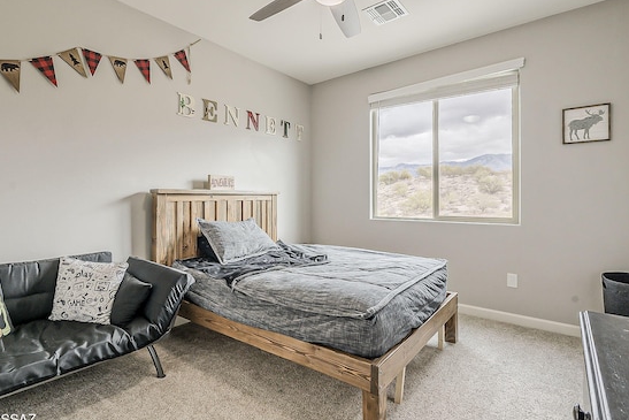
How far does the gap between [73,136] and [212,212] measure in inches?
49.1

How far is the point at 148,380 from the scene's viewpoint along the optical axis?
206cm

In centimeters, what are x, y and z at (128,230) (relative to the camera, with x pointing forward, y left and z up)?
(265, 150, -16)

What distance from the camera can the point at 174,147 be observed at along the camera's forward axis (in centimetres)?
295

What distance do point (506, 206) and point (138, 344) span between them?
126 inches

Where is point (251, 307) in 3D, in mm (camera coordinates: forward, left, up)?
(2076, 393, -599)

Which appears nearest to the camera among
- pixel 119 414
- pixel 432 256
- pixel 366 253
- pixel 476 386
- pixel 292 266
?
pixel 119 414

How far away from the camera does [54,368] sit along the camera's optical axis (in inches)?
62.8

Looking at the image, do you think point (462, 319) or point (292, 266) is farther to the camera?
point (462, 319)

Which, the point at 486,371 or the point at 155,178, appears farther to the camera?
the point at 155,178

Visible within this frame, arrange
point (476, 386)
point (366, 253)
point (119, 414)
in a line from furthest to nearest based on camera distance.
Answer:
point (366, 253)
point (476, 386)
point (119, 414)

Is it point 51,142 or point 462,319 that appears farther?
point 462,319

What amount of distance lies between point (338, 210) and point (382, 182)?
25.8 inches

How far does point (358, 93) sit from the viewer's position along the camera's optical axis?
13.2 ft

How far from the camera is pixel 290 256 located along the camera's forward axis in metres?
2.84

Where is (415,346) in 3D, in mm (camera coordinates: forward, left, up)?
(1951, -570, -772)

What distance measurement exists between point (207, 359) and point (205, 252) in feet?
2.86

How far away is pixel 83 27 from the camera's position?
233 centimetres

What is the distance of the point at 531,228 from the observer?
9.88 feet

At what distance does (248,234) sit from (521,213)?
2.45 metres

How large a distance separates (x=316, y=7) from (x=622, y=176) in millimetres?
2718

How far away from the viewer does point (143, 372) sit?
2149 mm

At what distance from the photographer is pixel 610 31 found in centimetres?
263
